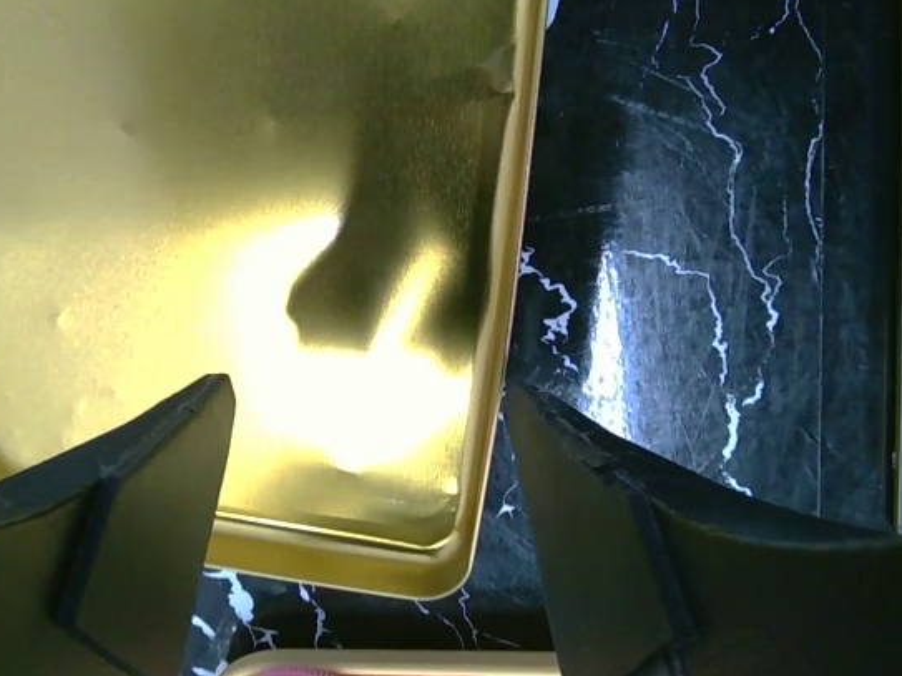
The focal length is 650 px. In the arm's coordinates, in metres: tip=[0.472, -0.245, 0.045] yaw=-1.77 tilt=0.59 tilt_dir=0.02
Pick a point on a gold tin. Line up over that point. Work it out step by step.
Gold tin: at (168, 146)
Where the gripper would land: (387, 353)
Error right in the image ~ -0.059 m
Error up in the image ~ 0.053 m
Image right, in the arm's axes = (cos(yaw), sin(yaw)) = (cos(-1.77), sin(-1.77)) = (-0.198, -0.980)
Image up, in the arm's axes = (-sin(yaw), cos(yaw)) = (0.980, -0.198)
Move = error right * image right + error up * image up = -0.059 * (-0.198, -0.980) + 0.053 * (0.980, -0.198) = (0.064, 0.047) m
New position = tip + move = (0.472, -0.245) + (0.064, 0.047) = (0.536, -0.198) m
Length of the move = sqrt(0.064**2 + 0.047**2) = 0.079 m
Lined up before moving (within 0.02 m)? 0.079 >= 0.02, so no
